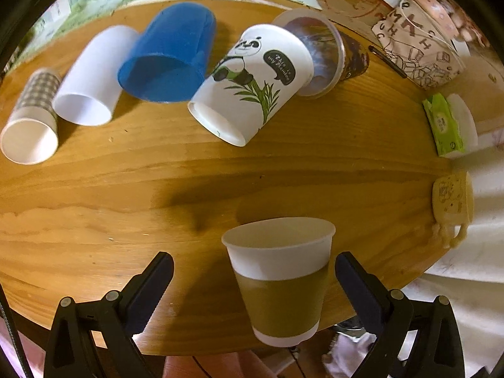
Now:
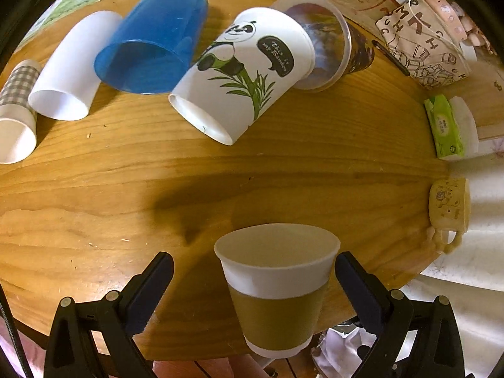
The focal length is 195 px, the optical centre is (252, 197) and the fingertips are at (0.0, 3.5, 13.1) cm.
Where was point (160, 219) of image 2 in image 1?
[179, 215]
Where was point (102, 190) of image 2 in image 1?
[123, 188]
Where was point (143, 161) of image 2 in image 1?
[162, 162]
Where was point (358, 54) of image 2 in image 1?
[353, 61]
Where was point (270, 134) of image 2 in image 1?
[277, 137]
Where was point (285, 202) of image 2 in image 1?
[292, 199]
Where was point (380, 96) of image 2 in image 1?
[378, 98]
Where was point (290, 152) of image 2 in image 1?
[296, 153]
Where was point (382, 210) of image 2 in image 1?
[386, 206]
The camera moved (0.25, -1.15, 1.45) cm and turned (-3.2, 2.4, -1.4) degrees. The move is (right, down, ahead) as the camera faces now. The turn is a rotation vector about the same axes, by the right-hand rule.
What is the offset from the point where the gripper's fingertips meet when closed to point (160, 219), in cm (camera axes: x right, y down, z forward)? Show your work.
Match in image 1: (179, 215)
Lens distortion: small
Corrected for the turn = (179, 215) rotated by (3.2, -2.4, 1.4) degrees = (170, 202)
Parallax in y = 202 − 219 = -17 px
Pixels from centre = 202 − 197 = 5 px
Depth = (focal length × move down − pixels from centre × move ahead) ÷ parallax = (195 × (-1.15) − 5 × 1.45) ÷ (-17) = (-224.25 − 7.25) ÷ (-17) = -231.5 ÷ (-17) = 13.6 cm
Right of the camera ≈ -7.0 cm
Down from the camera ≈ 1.7 cm
Offset = (right, down, depth) − fingertips = (-7.0, 1.7, 13.6) − (0.0, 3.5, 13.1) = (-7.0, -1.8, 0.5) cm
Between the fingers? no
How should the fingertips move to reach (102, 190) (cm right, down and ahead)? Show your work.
Match in image 1: (123, 188)
Lens distortion: noticeable, but triangulation still works here
Corrected for the turn = (123, 188) rotated by (3.2, -2.4, 1.4) degrees = (111, 173)
Parallax in y = 173 − 190 = -17 px
Pixels from centre = 173 − 197 = -24 px
Depth = (focal length × move down − pixels from centre × move ahead) ÷ parallax = (195 × (-1.15) − (-24) × 1.45) ÷ (-17) = (-224.25 − (-34.8)) ÷ (-17) = -189.45 ÷ (-17) = 11.1 cm
Right of the camera ≈ -10.9 cm
Down from the camera ≈ -0.6 cm
Offset = (right, down, depth) − fingertips = (-10.9, -0.6, 11.1) − (0.0, 3.5, 13.1) = (-10.9, -4.1, -2.0) cm
Between the fingers? no
